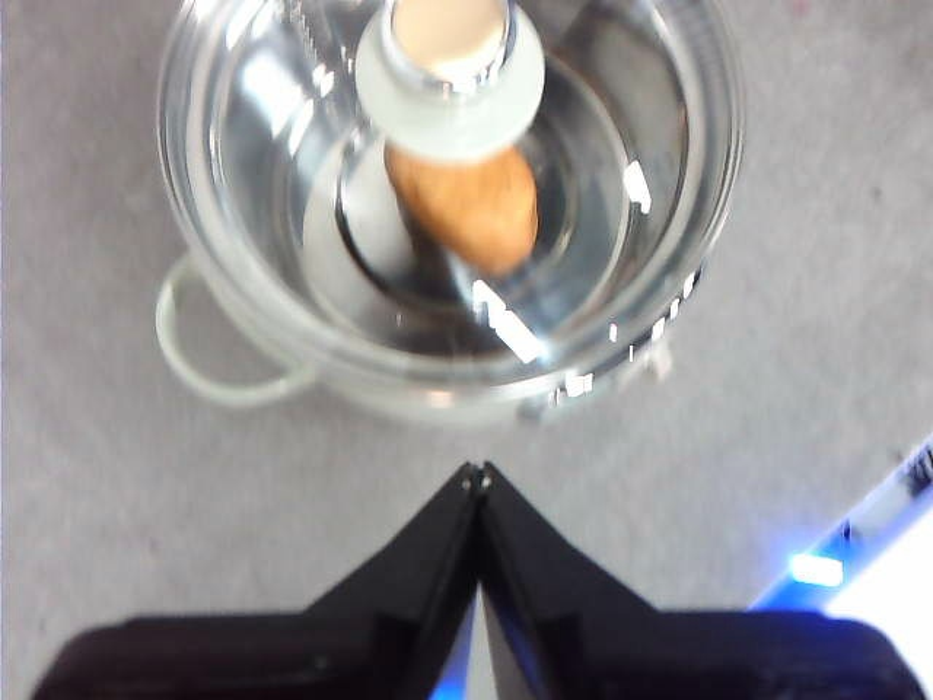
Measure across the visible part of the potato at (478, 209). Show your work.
Actual size ≈ 6.9 cm
Endpoints: (408, 211), (537, 209)
Size in the image = √((537 − 408)² + (211 − 209)²) = 129 px
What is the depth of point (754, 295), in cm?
41.4
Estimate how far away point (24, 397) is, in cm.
40.3
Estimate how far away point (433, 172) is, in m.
0.278
